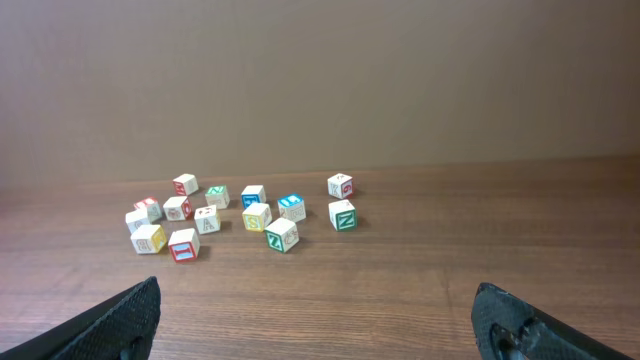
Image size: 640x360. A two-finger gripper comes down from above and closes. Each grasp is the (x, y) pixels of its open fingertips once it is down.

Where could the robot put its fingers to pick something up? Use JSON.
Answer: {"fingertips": [[259, 245], [305, 235]]}

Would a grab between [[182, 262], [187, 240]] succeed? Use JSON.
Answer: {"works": true}

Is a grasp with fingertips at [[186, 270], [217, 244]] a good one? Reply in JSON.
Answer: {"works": false, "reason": "misses"}

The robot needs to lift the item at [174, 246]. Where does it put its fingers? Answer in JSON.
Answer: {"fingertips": [[167, 253], [206, 246]]}

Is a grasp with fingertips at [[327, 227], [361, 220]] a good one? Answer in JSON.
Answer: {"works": true}

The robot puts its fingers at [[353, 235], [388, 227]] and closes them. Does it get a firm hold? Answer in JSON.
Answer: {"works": false, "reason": "misses"}

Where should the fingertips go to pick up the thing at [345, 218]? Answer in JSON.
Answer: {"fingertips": [[325, 226], [362, 219]]}

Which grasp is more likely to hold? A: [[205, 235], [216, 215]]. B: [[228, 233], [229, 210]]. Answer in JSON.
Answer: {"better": "A", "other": "slips"}

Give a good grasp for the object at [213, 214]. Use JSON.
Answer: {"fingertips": [[191, 228], [226, 217]]}

